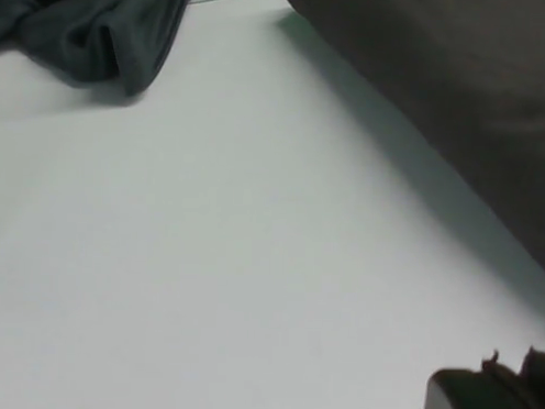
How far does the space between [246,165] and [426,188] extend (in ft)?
0.23

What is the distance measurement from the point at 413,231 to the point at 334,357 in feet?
0.23

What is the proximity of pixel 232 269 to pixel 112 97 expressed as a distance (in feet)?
0.45

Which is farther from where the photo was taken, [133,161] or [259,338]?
[133,161]

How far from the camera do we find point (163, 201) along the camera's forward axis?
392 millimetres

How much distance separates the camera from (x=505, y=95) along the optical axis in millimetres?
371

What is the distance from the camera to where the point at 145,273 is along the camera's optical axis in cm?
35.8

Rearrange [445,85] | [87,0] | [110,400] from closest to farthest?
[110,400]
[445,85]
[87,0]

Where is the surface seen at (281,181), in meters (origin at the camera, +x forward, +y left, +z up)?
(0.400, -0.004, 0.009)

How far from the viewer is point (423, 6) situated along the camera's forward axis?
429 millimetres

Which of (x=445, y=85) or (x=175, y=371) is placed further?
(x=445, y=85)

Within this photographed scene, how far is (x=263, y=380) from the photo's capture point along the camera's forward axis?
317 millimetres

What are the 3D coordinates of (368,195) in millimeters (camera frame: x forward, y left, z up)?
(391, -37, 4)

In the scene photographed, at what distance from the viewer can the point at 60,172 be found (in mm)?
412

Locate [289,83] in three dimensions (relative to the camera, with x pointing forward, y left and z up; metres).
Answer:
(0.459, -0.008, 0.056)

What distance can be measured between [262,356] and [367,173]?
10.7 cm

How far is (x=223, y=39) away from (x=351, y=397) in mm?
239

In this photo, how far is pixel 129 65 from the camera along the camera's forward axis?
1.478ft

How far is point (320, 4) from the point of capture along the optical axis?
47.2 centimetres

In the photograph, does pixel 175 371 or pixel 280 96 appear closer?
pixel 175 371

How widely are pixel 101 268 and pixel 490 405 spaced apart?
10.57 inches

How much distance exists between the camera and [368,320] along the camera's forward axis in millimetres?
337

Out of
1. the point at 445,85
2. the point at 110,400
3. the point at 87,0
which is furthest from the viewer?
the point at 87,0
